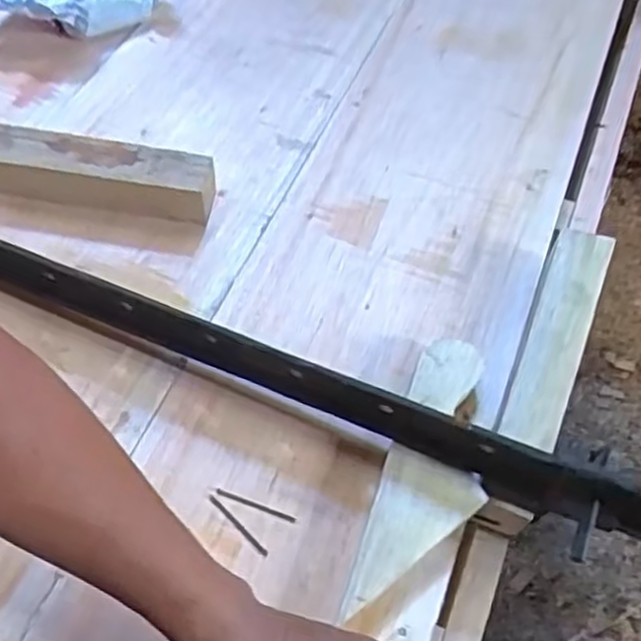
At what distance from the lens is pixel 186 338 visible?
585mm

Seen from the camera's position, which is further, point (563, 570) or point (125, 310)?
point (563, 570)

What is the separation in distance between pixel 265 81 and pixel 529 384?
457 mm

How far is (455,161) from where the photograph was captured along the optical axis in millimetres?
787

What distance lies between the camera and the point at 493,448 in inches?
21.23

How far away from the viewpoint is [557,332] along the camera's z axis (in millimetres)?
638

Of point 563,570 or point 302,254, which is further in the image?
point 563,570

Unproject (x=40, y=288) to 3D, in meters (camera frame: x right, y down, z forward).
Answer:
(-0.241, -0.027, 0.604)

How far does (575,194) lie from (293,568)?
53.6cm

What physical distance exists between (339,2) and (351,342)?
518 mm

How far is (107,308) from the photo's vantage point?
59.6 cm

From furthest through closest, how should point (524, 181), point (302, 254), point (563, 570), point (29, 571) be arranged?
1. point (563, 570)
2. point (524, 181)
3. point (302, 254)
4. point (29, 571)

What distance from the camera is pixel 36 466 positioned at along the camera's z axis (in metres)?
0.348

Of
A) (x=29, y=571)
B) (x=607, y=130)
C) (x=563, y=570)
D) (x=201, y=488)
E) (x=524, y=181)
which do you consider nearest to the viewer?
(x=29, y=571)

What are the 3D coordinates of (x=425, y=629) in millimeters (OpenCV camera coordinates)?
(74, 223, 516)

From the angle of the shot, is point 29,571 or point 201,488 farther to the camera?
point 201,488

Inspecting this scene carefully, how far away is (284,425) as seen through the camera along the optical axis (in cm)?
59.2

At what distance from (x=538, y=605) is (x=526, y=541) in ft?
0.388

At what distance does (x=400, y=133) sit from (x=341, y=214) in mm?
133

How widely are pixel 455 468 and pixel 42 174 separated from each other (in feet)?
1.510

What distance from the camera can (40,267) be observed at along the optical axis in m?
0.597

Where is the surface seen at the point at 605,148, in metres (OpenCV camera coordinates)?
(0.312, -0.187, 0.857)

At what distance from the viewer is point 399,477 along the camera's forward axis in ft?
1.826
